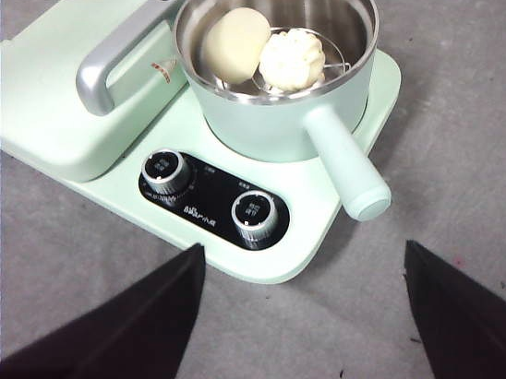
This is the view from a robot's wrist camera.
Operator: Alignment to the ridged swirled dome, two components please: lateral and vertical.
Robot: Translate 0.8 centimeters to the left and 2.4 centimeters up.
Operator: alignment move for the smooth block?
Robot: The offset is 5.4 centimeters to the left and 3.5 centimeters up.
Operator: How far must the arm move sideways so the gripper is aligned with the steamer?
Robot: 1.8 centimeters to the left or so.
Operator: Along the gripper's forward direction, how far do the fingertips have left to the ridged swirled dome?
Robot: Looks like 23.3 centimeters.
